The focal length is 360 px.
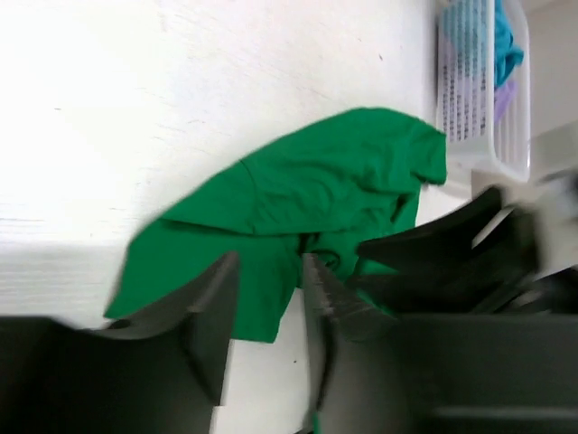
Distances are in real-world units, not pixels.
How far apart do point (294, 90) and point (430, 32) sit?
417 mm

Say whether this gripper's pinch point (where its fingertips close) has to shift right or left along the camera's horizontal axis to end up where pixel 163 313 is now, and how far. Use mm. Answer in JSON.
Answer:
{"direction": "left", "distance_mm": 22}

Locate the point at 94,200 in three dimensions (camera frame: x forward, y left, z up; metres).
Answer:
(0.246, 0.131, 0.014)

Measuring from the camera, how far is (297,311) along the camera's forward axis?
388 millimetres

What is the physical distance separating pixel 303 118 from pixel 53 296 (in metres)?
0.293

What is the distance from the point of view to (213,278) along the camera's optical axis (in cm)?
12.3

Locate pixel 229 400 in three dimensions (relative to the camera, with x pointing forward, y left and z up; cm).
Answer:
(32.3, 4.8, -16.5)

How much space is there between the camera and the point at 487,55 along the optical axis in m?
0.576

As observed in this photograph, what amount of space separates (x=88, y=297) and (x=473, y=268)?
264 mm

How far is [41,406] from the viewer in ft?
0.148

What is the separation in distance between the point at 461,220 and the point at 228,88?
22.9 centimetres

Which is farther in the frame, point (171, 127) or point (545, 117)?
point (545, 117)

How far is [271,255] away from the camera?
355mm

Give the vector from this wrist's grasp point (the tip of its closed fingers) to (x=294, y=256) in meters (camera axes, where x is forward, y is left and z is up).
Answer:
(0.228, -0.019, -0.021)

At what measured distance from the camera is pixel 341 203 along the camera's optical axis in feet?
1.378

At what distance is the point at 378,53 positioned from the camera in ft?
1.698

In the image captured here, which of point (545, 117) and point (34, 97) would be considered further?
point (545, 117)

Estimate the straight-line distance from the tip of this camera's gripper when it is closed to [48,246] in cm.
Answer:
16.4

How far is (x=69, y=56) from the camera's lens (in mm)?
236

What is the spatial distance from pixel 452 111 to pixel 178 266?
1.848 feet

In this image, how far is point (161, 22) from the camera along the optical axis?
28.1 cm

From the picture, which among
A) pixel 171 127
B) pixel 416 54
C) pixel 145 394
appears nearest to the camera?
pixel 145 394

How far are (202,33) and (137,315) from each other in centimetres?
29.6

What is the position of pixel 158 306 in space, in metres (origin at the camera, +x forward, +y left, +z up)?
(0.087, 0.031, -0.021)

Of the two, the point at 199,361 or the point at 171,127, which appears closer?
the point at 199,361

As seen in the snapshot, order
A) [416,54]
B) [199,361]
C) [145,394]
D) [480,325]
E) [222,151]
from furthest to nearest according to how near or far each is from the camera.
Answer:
[416,54], [222,151], [199,361], [145,394], [480,325]

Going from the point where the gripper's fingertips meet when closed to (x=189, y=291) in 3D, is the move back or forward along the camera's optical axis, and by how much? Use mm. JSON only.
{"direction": "back", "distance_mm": 51}
